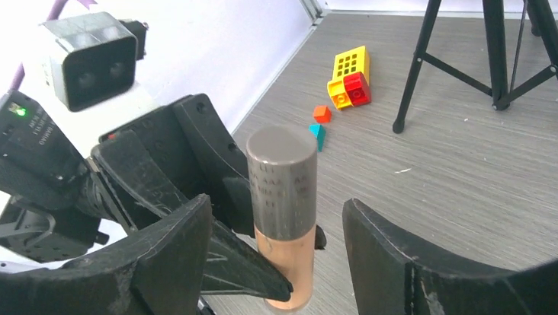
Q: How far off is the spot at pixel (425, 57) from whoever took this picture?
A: That's 42.8 cm.
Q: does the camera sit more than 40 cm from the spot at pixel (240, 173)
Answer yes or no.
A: No.
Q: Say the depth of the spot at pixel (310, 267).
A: It's about 17.5 cm away.
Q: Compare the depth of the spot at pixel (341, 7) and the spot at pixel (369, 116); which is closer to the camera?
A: The spot at pixel (369, 116) is closest.
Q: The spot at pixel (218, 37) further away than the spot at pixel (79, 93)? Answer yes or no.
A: Yes.
